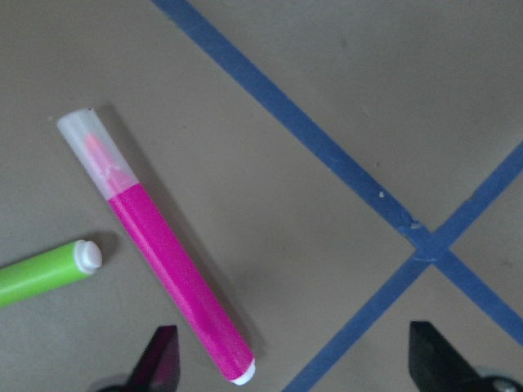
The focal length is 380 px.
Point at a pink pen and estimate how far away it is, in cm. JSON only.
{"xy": [80, 126], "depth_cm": 14.5}
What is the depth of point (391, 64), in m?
0.16
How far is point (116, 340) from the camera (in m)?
0.17
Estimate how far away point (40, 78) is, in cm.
15.1
